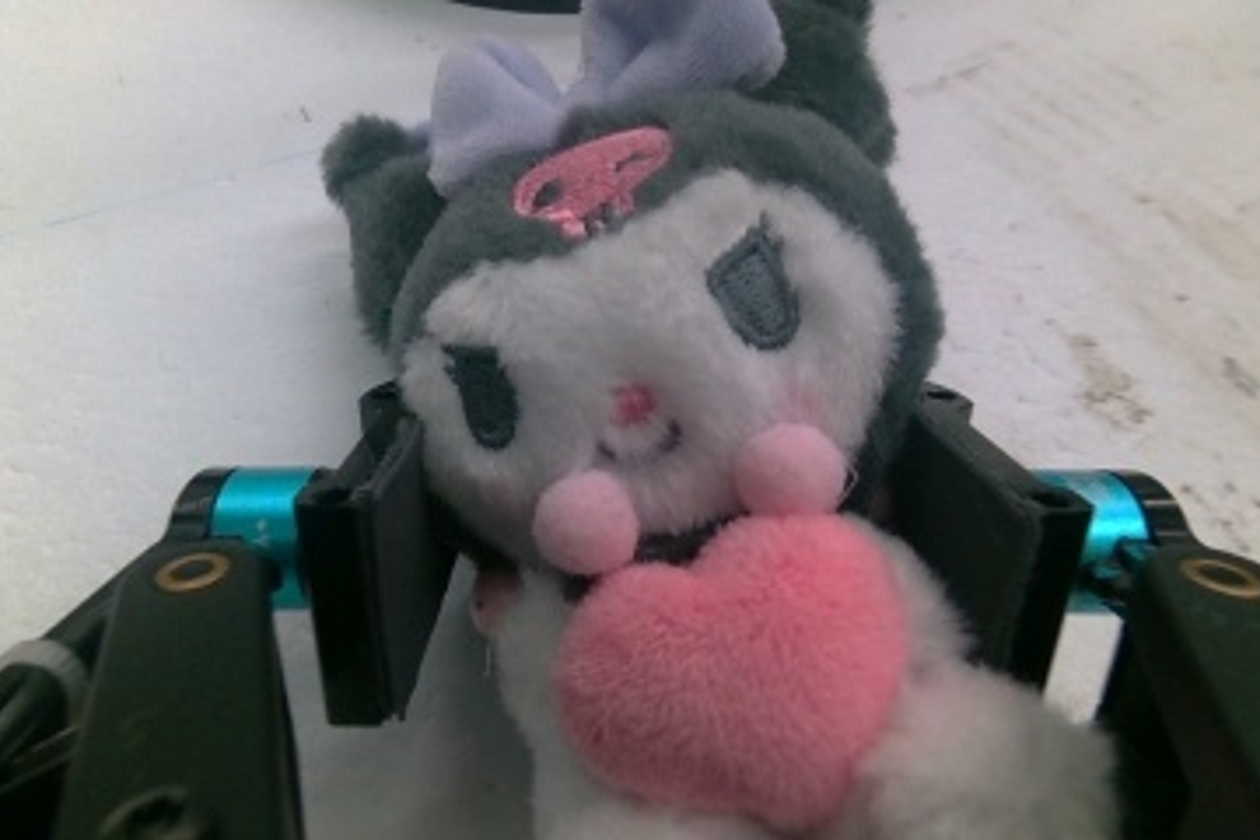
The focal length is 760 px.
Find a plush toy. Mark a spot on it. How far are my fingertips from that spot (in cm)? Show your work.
Where the fingertips would meet: pixel (653, 470), depth ≈ 11.4 cm
Plush toy: pixel (645, 299), depth ≈ 7.6 cm
Ahead = object depth - fingertip depth = 7.6 - 11.4 = -3.8 cm
Right of the fingertips ≈ -0.4 cm
Down from the fingertips ≈ -2.0 cm
Straight-line distance = √(ahead² + right² + down²) = √((-3.8)² + (-0.4)² + (-2.0)²) = 4.3 cm
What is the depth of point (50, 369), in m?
0.123
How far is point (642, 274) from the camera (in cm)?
7.6
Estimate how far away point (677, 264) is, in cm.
7.7
